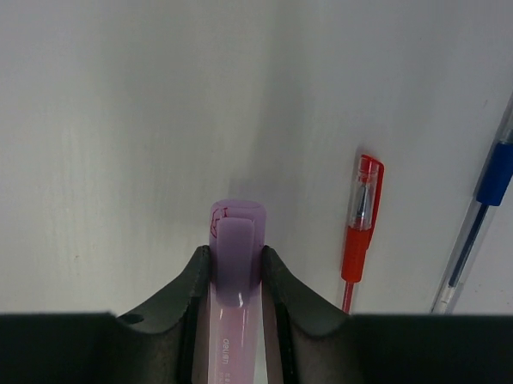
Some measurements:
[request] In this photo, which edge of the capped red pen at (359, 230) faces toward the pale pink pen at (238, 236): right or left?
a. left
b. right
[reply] a
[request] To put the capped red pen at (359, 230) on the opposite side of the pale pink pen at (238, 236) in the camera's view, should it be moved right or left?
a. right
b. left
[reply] b
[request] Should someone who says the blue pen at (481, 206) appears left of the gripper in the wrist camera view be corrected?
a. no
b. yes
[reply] b
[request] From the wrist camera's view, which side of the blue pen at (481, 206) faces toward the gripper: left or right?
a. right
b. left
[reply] b
